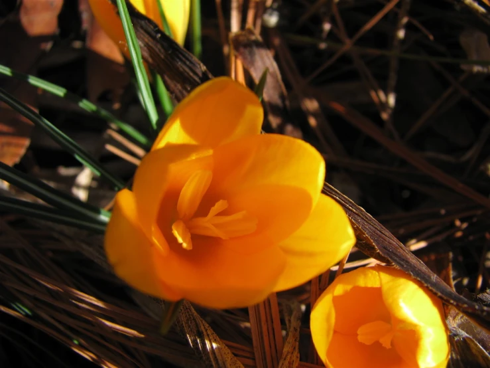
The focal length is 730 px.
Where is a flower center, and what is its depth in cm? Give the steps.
Pixel: (213, 216)
Opposite edges: (178, 200), (250, 233)
Apparent span = √((250 - 178)² + (233 - 200)²) = 79 px
True span ≈ 1.5 cm
Distance from the camera = focal length · true span / apparent span = 730 · 1.5 / 79 = 13.9 cm
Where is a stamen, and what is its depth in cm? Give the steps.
Pixel: (223, 225)
Opposite edges: (187, 227), (256, 224)
Apparent span = √((256 - 187)² + (227 - 224)²) = 69 px
True span ≈ 1.3 cm
Distance from the camera = focal length · true span / apparent span = 730 · 1.3 / 69 = 13.8 cm
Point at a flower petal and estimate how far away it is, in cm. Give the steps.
Pixel: (221, 272)
Opposite edges: (157, 270), (276, 276)
Apparent span = √((276 - 157)² + (276 - 270)²) = 119 px
True span ≈ 2.1 cm
Distance from the camera = focal length · true span / apparent span = 730 · 2.1 / 119 = 12.9 cm
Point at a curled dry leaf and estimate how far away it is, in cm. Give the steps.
Pixel: (272, 83)
Opposite edges: (243, 31), (294, 136)
Apparent span = √((294 - 243)² + (136 - 31)²) = 117 px
True span ≈ 2.7 cm
Distance from the camera = focal length · true span / apparent span = 730 · 2.7 / 117 = 16.8 cm
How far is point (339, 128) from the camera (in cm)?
20.6
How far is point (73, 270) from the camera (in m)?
0.17
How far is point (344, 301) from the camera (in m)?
0.14
